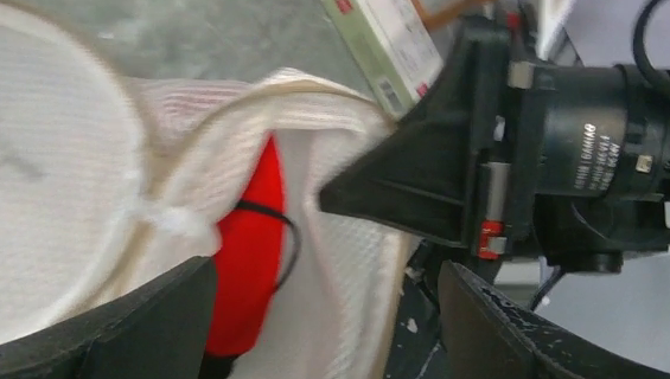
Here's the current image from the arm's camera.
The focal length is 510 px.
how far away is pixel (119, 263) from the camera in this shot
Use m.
about 0.202 meters
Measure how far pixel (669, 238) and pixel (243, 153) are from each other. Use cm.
about 28.7 centimeters
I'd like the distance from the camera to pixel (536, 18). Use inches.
about 7.6 inches
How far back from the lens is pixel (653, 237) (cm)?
about 33.2 centimeters
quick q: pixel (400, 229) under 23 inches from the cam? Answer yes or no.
yes
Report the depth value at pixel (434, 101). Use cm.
about 21.3 centimeters
